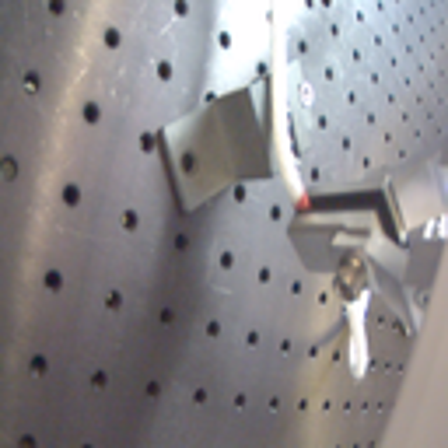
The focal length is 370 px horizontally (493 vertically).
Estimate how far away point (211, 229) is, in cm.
16.4
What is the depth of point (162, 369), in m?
0.151
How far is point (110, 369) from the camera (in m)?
0.137
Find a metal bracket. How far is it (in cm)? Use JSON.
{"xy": [218, 148], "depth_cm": 16.1}
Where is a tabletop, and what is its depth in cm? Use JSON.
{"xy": [106, 334], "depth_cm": 13.6}
